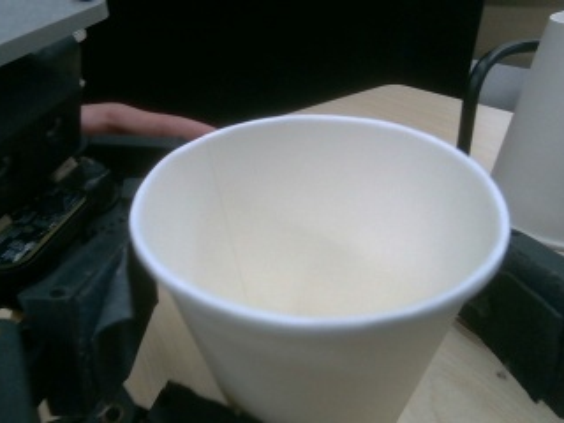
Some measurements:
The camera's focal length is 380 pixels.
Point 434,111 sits 463 millimetres from the camera.
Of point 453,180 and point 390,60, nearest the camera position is point 453,180.
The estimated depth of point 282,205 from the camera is 97 millimetres.
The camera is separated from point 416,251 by 86 millimetres.
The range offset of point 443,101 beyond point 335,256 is 389 millimetres.
